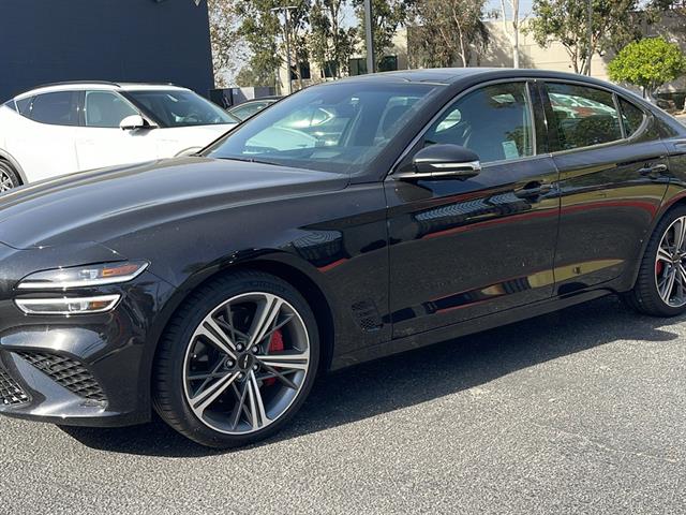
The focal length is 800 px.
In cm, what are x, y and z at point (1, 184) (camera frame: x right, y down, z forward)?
(-428, -92, 998)

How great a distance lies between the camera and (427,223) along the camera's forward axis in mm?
3811

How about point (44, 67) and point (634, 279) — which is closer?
point (634, 279)

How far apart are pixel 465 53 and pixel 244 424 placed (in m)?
50.5

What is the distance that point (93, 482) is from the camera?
309 cm

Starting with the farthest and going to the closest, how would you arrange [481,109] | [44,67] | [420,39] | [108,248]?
1. [420,39]
2. [44,67]
3. [481,109]
4. [108,248]

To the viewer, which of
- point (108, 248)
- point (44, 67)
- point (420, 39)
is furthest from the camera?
point (420, 39)

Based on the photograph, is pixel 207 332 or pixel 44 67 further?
pixel 44 67

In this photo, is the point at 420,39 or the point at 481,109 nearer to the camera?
the point at 481,109

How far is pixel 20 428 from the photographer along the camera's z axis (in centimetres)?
357

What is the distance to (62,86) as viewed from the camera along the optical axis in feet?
33.6

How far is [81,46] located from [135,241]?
22682 mm

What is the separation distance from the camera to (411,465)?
127 inches

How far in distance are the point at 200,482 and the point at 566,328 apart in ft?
9.28

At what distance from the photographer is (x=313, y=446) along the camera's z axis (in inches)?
134

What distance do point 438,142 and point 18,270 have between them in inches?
82.0

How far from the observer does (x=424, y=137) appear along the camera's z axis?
3.96 metres

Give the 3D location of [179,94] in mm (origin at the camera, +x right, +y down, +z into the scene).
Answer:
(-2104, -2091, 10258)

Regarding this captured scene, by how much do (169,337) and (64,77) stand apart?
22.4 meters

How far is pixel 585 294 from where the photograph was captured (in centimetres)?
463

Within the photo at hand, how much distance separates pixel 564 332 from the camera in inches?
197

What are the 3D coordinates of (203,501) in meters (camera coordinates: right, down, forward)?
(-0.52, 0.90, 2.95)

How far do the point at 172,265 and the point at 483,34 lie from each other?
2056 inches
